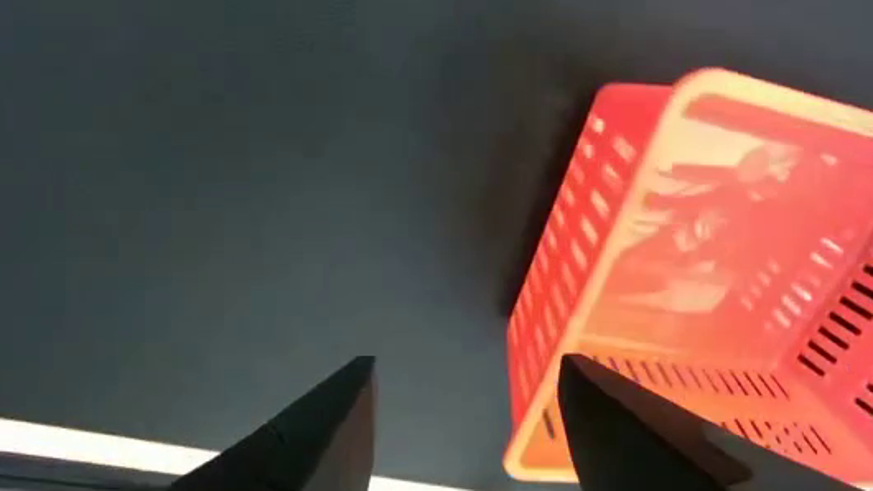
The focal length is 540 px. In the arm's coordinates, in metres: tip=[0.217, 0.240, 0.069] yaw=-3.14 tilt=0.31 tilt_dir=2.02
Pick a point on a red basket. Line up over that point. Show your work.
Red basket: pixel (743, 272)
Going straight down, the gripper lands at: (436, 216)
Offset right in the picture: about 0.108 m
Offset up in the picture: about -0.024 m
Picture right, in the arm's axes = (cos(yaw), sin(yaw)) = (cos(-3.14), sin(-3.14)) = (-1.000, -0.002)
Picture up, in the arm's axes = (-sin(yaw), cos(yaw)) = (0.002, -1.000)
Move = offset right * picture right + offset up * picture up = 0.108 * (-1.000, -0.002) + (-0.024) * (0.002, -1.000) = (-0.108, 0.024) m
Goal = tip + move = (0.217, 0.240) + (-0.108, 0.024) = (0.109, 0.264) m
Length of the move = sqrt((-0.108)^2 + 0.024^2) = 0.111 m
Lined up already (within 0.02 m)? 0.111 >= 0.02, so no
